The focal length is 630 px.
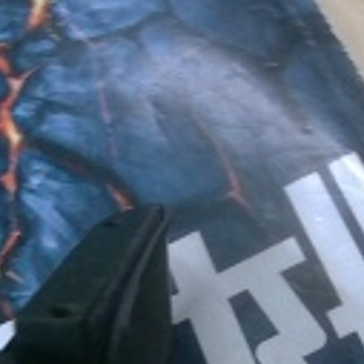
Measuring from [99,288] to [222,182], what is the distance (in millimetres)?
48

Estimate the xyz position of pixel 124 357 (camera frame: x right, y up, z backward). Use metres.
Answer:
(-0.006, -0.020, -0.072)

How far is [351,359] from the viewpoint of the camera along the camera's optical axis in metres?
0.10

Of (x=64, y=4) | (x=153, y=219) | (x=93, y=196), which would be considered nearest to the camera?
(x=153, y=219)

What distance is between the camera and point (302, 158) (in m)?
0.11

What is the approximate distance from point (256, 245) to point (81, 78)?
0.171ft

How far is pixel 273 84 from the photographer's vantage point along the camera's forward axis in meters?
0.12

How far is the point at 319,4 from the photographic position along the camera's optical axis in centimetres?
13.5

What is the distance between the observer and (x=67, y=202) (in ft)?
0.40

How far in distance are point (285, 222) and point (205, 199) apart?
16 mm

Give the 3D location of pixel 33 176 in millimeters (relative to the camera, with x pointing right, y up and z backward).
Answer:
(-28, 1, -127)

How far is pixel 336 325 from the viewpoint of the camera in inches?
3.94

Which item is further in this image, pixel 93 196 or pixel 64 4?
pixel 64 4

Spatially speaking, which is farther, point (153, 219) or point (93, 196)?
point (93, 196)

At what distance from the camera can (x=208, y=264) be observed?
4.22 inches

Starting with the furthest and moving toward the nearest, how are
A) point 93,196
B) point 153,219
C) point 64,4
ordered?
point 64,4
point 93,196
point 153,219

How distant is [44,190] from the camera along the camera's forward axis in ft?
0.41

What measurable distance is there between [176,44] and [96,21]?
0.02 meters

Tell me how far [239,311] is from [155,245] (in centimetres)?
2.5

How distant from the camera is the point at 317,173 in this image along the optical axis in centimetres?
11.2

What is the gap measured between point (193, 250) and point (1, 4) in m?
0.08

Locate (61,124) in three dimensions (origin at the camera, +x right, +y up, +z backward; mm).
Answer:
(-23, 11, -130)
